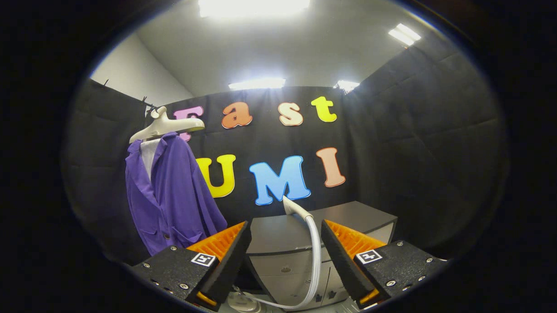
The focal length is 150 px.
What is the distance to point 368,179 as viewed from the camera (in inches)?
33.33

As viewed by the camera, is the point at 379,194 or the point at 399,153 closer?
the point at 399,153

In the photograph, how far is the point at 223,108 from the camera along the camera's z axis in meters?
1.015

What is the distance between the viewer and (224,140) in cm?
95.6

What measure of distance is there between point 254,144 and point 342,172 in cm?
63.6

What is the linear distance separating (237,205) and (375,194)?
890mm

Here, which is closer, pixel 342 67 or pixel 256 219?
pixel 256 219

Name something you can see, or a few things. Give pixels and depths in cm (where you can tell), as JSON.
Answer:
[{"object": "cream hanger", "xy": [166, 126]}, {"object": "purple jacket", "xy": [172, 194], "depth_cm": 35.6}, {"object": "grey cabinet", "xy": [347, 215], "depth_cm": 48.1}]

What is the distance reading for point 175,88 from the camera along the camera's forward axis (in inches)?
90.15

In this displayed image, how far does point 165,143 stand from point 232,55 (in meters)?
2.740

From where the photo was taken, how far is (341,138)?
3.379 ft

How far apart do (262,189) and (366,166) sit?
0.700 metres

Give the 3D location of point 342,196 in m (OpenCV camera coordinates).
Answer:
(0.431, 0.312, 0.911)

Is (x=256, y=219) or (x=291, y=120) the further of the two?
(x=291, y=120)

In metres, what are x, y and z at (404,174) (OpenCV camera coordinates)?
(0.683, 0.108, 0.590)

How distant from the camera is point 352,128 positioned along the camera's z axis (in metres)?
1.037

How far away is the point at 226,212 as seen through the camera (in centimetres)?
81.5

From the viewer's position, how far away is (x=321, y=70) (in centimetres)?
265.4
